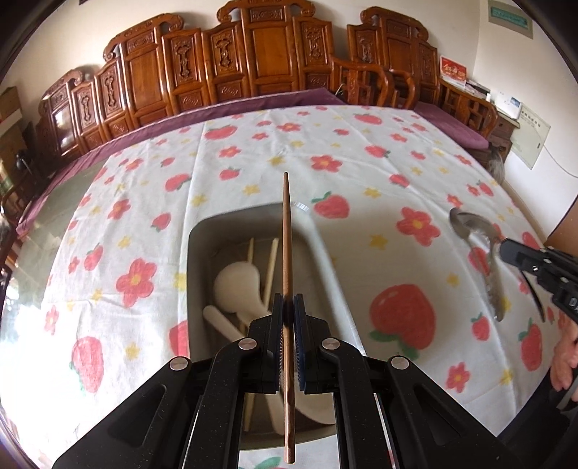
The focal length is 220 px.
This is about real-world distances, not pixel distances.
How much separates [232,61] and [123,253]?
1127 millimetres

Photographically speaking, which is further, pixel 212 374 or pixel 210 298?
pixel 210 298

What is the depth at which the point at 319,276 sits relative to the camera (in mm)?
231

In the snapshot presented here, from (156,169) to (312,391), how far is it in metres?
0.475

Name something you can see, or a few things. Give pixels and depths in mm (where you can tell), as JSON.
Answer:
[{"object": "brown wooden chopstick", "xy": [286, 231]}, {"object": "grey rectangular bin", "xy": [321, 253], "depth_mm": 193}, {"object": "spoon", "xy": [466, 224], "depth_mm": 258}]

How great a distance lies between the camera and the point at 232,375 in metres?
0.063

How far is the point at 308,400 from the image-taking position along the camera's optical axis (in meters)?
0.148

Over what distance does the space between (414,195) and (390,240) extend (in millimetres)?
116

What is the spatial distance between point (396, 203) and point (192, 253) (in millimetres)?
278

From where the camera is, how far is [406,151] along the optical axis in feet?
1.295

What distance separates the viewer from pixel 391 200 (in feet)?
0.984

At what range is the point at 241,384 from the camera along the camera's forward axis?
6.3 cm

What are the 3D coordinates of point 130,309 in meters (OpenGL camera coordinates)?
(-0.190, -0.077, -0.209)

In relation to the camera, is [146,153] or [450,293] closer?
[450,293]

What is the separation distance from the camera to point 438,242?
0.829 feet

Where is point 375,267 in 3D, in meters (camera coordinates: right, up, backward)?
(0.098, -0.025, -0.236)

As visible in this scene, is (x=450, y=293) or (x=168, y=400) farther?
(x=450, y=293)

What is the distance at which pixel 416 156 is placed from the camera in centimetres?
38.4
